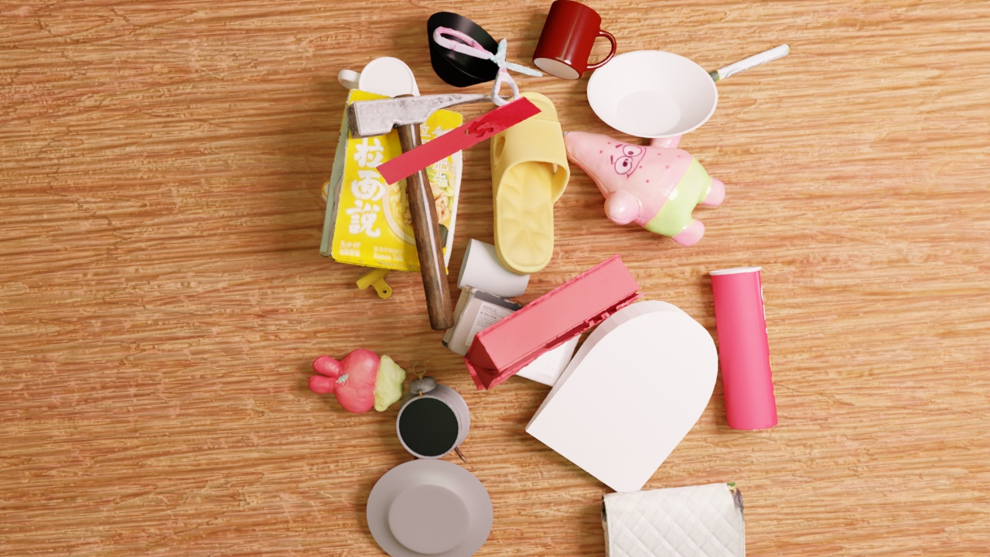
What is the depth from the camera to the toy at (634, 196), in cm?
97.8
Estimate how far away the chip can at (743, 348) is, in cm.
99.4
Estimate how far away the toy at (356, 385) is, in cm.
99.9
